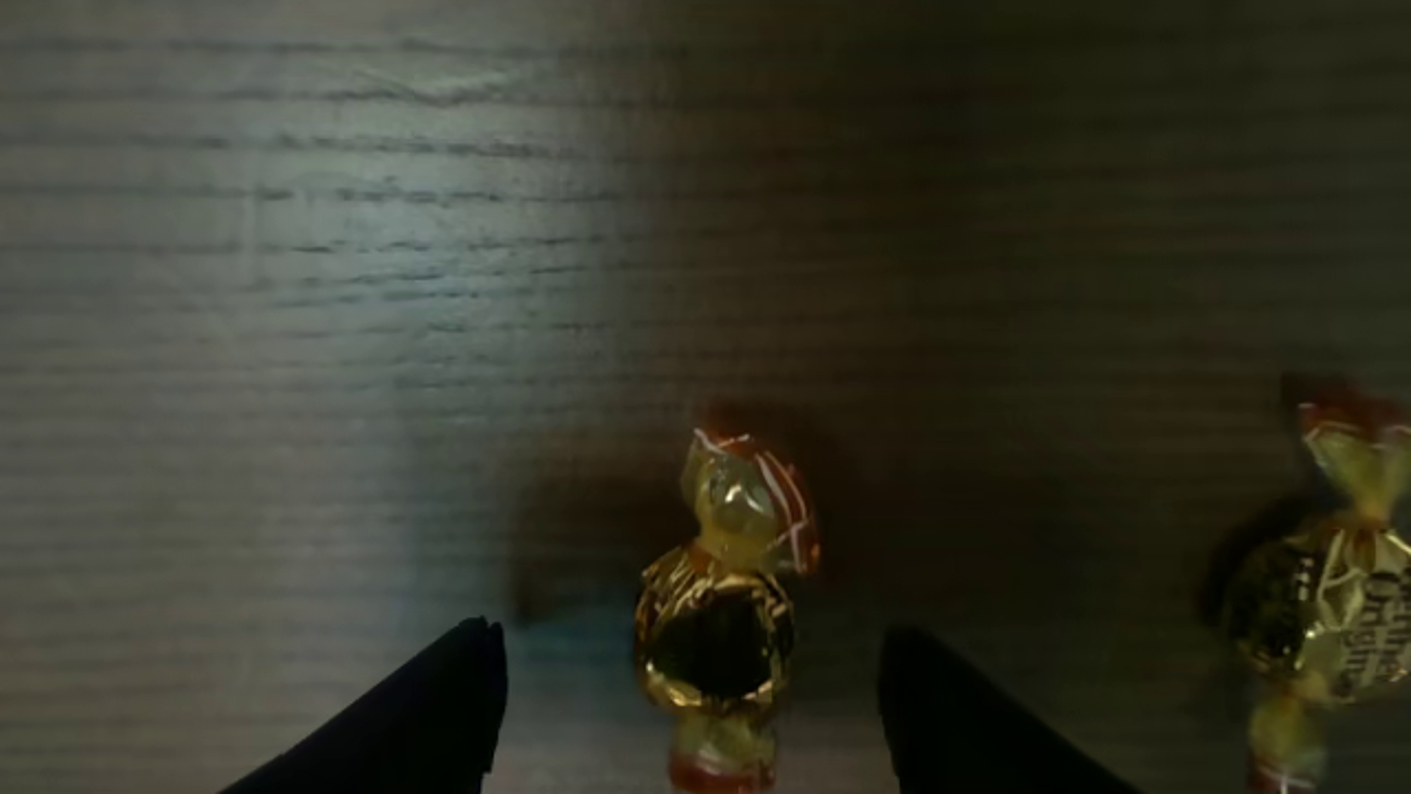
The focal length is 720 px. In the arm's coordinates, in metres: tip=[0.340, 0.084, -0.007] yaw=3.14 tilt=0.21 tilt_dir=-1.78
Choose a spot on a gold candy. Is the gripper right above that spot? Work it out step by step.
Gold candy: pixel (717, 629)
Spot straight below the gripper: (703, 625)
Gap right in the picture ≈ 0.001 m
Gap up in the picture ≈ 0.007 m
Picture right, in the arm's axes = (cos(yaw), sin(yaw)) = (cos(3.14), sin(3.14)) = (-1.000, 0.002)
Picture up, in the arm's axes = (-sin(yaw), cos(yaw)) = (-0.002, -1.000)
Move = gap right × picture right + gap up × picture up = 0.001 × (-1.000, 0.002) + 0.007 × (-0.002, -1.000) = (-0.001, -0.007) m
Target = tip + move = (0.340, 0.084) + (-0.001, -0.007) = (0.339, 0.077) m
Length of the move = √((-0.001)² + (-0.007)²) = 0.007 m
Lined up (within 0.02 m)? 0.007 < 0.02, so yes
